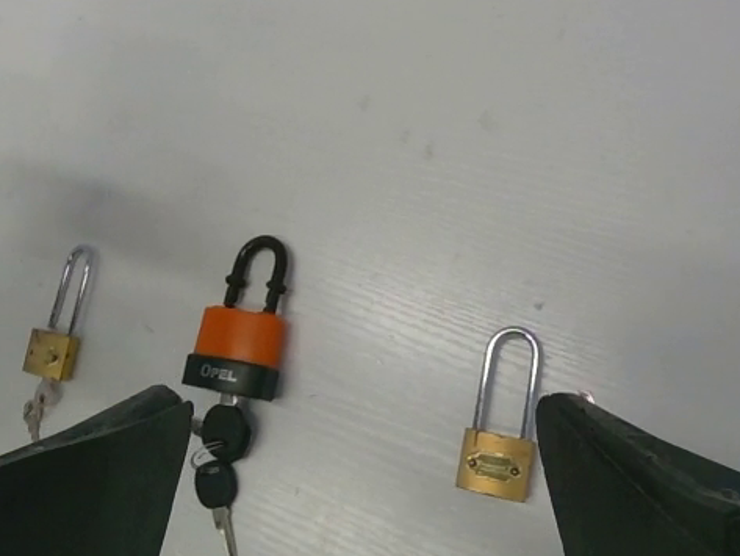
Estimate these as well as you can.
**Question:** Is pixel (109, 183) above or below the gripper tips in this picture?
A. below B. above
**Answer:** B.

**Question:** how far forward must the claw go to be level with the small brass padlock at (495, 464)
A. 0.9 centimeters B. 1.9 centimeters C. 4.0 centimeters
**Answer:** C.

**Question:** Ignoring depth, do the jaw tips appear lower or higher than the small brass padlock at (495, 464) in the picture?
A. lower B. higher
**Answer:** B.

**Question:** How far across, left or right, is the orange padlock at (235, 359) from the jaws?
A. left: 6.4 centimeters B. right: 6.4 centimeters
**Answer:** A.

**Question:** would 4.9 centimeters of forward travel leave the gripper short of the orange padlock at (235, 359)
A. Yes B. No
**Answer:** A.

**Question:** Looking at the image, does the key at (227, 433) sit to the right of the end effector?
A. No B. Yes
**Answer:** A.

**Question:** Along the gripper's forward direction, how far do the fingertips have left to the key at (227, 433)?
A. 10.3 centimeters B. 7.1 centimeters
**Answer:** B.

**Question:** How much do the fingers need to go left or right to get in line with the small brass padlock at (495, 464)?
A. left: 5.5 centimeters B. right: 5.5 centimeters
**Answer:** B.

